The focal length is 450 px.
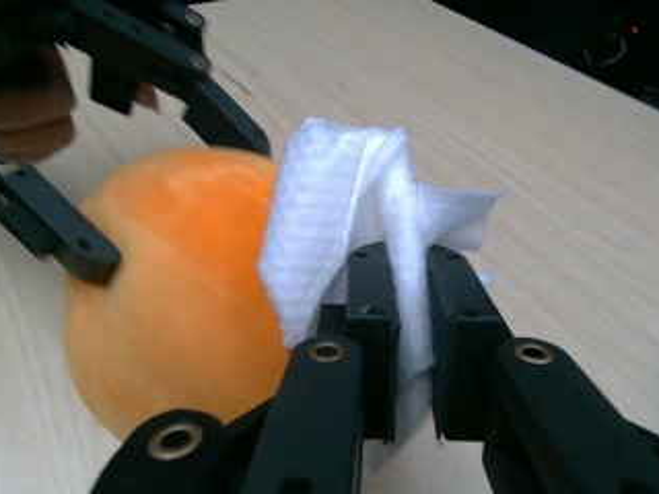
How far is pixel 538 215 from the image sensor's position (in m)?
0.305

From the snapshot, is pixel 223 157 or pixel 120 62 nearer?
pixel 223 157

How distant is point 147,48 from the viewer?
0.554ft

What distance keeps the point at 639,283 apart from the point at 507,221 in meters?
0.088

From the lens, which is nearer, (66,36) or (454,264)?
(454,264)

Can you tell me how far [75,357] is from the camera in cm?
13.7

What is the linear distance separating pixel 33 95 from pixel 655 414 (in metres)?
0.311

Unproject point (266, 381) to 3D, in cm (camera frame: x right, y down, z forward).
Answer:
(-1.5, 3.3, 10.9)

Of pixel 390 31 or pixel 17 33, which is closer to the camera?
pixel 17 33

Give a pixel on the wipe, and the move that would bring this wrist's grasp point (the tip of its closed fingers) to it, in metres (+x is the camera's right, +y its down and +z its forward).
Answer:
(365, 235), offset (-0.007, -0.009, -0.004)

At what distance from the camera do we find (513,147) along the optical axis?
1.187 feet

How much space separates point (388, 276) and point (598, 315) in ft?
0.719

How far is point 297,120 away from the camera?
0.364 m

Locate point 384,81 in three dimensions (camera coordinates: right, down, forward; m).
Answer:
(0.053, -0.158, 0.423)

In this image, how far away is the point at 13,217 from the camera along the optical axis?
0.135 meters

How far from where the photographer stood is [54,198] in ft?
0.443

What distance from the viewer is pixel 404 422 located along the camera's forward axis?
0.085m

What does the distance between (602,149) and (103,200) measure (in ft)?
1.275
